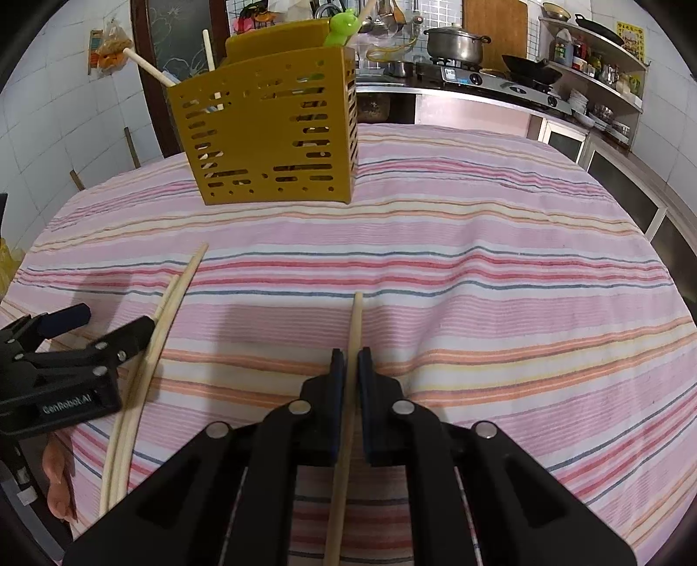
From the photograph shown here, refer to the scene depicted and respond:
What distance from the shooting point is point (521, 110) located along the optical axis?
0.717m

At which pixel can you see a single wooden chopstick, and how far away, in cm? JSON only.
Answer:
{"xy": [355, 322], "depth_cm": 13.6}

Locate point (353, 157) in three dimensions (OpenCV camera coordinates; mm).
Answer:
(3, -108, 208)

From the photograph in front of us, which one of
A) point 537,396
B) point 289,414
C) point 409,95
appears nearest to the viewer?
point 289,414

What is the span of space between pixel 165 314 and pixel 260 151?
0.466 ft

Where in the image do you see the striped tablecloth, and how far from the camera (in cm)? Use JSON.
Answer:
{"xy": [500, 278], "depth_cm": 14.6}

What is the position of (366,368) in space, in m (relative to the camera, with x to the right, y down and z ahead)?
(0.006, 0.032, 0.101)

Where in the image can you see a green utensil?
(342, 28)

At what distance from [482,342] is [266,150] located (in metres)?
0.202

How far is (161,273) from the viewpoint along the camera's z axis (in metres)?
0.169

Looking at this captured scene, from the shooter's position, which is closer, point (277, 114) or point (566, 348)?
point (566, 348)

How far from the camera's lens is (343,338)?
0.131 metres

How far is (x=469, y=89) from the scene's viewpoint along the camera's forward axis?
2.432 ft

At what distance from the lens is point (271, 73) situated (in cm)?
13.8

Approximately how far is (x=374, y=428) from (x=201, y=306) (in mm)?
129

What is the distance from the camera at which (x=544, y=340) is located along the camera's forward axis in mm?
118

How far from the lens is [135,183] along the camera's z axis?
11.87 inches

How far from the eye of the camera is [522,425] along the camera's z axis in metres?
0.093

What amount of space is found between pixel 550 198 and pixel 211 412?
1.092 ft

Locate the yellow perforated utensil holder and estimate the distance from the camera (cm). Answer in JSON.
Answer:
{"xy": [270, 135], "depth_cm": 17.7}

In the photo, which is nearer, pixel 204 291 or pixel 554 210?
pixel 204 291
